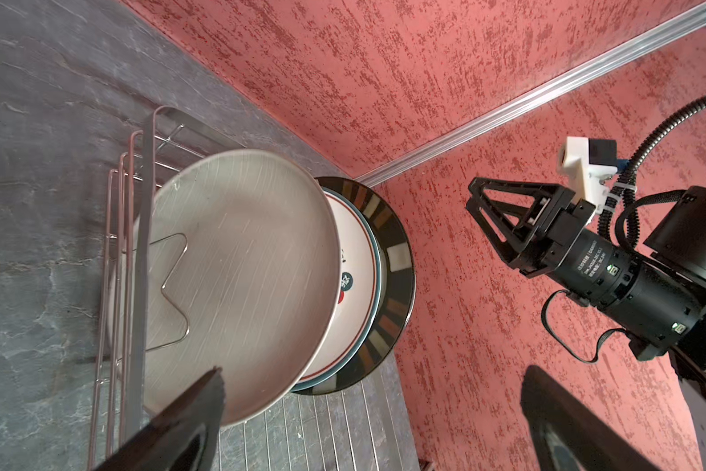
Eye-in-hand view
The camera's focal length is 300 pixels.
Which side of the photo is the plain off-white plate at x=246, y=280 not on, left or right? Right.
Where would you grab the plain off-white plate at x=246, y=280, its right or left side, to pull it in toward the middle of the image? Right.
